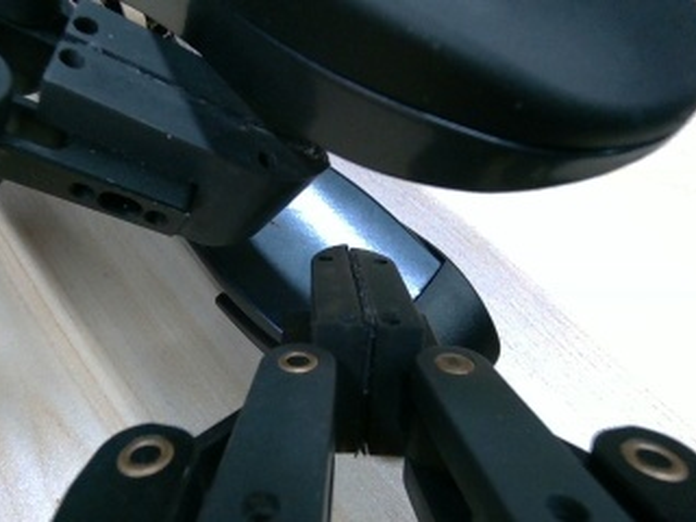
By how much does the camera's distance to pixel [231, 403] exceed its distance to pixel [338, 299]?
1.5 in.
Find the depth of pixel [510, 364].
5.1 in.
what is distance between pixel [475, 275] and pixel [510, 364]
1.1 in.
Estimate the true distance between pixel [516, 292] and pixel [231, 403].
3.3 in.
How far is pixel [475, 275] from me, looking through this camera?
5.6 in.
